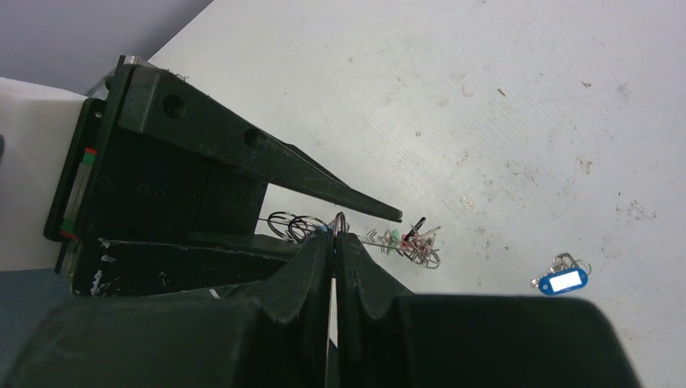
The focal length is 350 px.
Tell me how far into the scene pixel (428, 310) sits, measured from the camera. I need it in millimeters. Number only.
34

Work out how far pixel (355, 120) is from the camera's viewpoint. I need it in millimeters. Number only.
451

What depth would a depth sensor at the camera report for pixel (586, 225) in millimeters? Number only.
379

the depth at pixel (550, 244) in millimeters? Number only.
383

